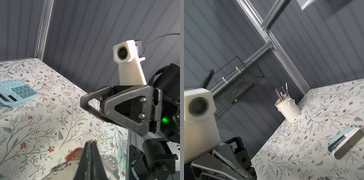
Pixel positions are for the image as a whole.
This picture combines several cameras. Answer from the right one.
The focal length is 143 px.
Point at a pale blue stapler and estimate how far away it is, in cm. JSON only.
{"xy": [346, 141], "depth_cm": 38.5}
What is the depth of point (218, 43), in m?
0.76
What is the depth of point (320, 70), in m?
0.81
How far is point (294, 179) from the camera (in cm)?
44.7
